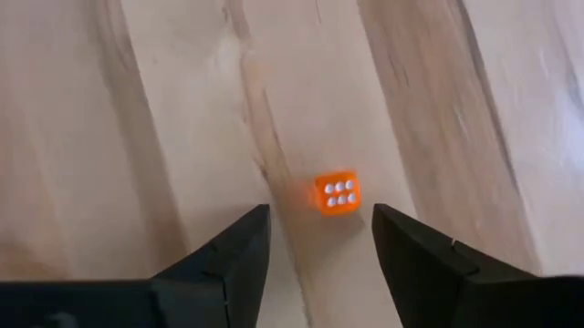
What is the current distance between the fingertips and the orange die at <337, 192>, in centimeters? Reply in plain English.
The gap from the gripper tips to the orange die at <337, 192> is around 0.9 centimeters.
